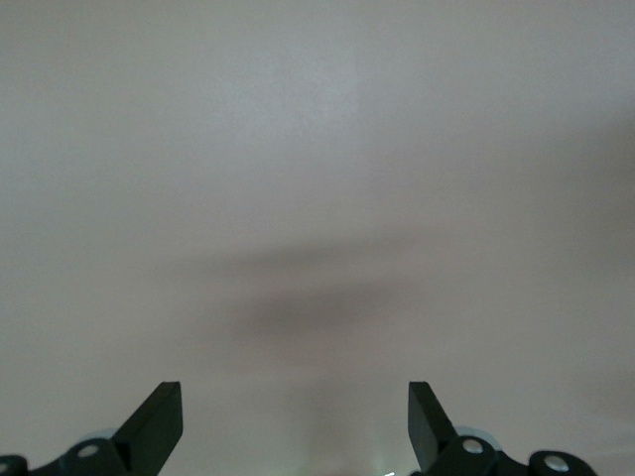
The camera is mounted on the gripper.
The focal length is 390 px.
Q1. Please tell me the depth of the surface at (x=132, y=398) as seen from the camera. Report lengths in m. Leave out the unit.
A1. 0.606

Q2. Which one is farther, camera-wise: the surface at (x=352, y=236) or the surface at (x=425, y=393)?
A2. surface at (x=352, y=236)

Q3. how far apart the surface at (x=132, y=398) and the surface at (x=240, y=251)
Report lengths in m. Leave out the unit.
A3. 0.301

